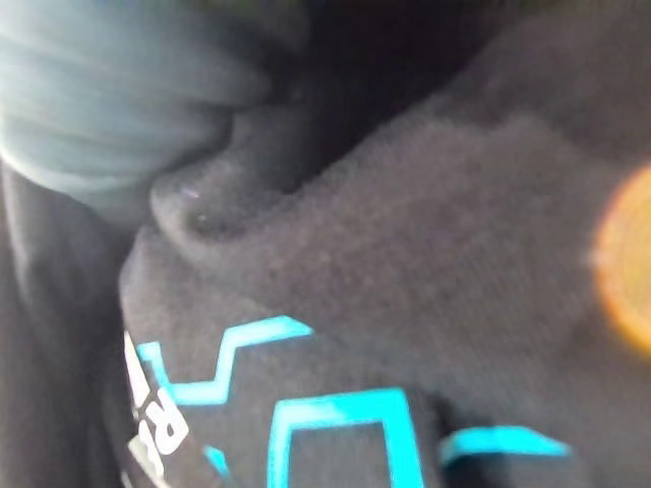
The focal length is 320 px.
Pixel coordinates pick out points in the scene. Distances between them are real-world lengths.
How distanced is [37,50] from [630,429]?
0.128 metres

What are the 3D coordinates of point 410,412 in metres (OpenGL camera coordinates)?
(0.015, -0.023, -0.049)

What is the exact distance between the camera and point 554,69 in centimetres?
6.5

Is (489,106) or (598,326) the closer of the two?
(598,326)

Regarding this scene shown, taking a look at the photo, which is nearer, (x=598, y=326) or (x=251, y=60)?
(x=598, y=326)

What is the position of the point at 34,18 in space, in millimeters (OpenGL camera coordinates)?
(-54, 47, -61)

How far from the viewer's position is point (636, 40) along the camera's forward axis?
0.050 meters

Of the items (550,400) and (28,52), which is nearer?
(550,400)

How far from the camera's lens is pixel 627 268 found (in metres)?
0.041

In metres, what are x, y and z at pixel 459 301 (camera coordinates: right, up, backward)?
(0.023, -0.006, -0.048)

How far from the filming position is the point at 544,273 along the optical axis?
4.5 centimetres

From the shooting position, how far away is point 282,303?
0.199 ft

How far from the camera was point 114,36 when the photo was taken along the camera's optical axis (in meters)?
0.069

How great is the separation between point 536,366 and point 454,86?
0.056 m

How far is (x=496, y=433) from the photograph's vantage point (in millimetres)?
46

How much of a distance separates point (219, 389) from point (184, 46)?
0.073 metres

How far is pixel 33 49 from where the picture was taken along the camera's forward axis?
0.071m

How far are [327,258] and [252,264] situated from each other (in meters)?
0.016

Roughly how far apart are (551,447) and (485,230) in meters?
0.031

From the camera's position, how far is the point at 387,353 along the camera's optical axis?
0.171 ft

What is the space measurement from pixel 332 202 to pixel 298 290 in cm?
1.7
